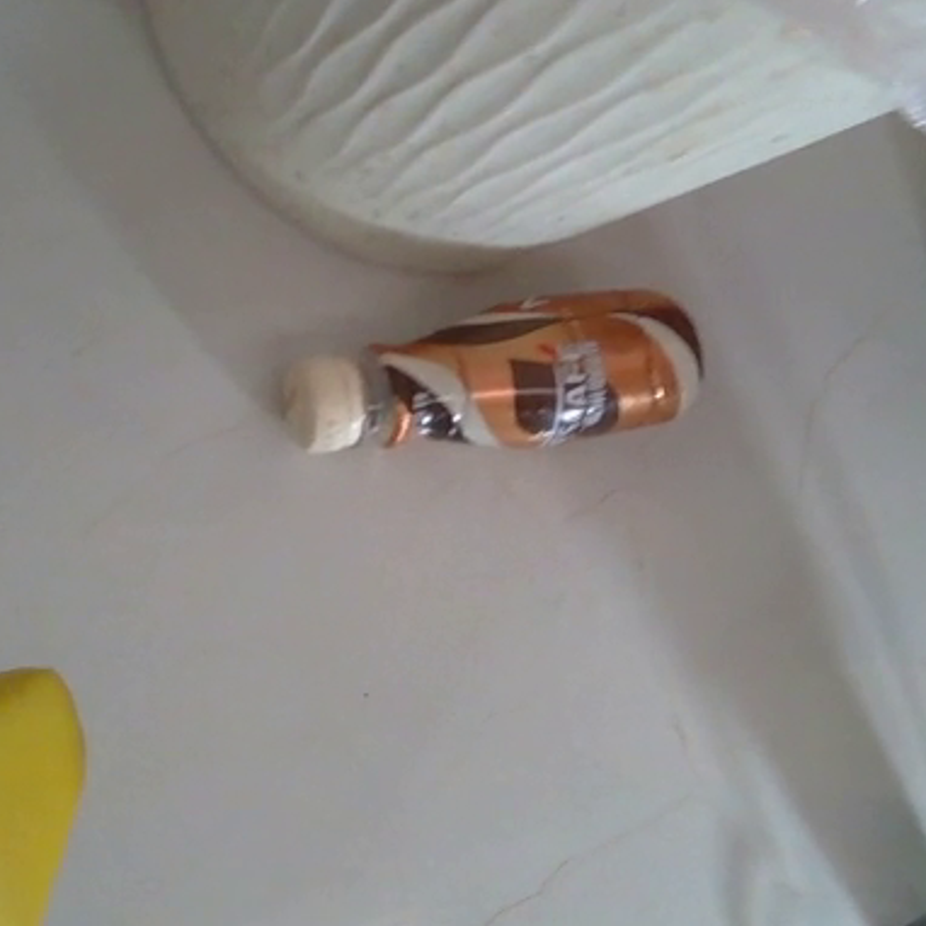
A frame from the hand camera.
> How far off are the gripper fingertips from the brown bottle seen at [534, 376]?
254 mm
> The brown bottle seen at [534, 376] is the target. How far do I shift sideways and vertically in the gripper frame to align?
right by 11 mm and down by 82 mm
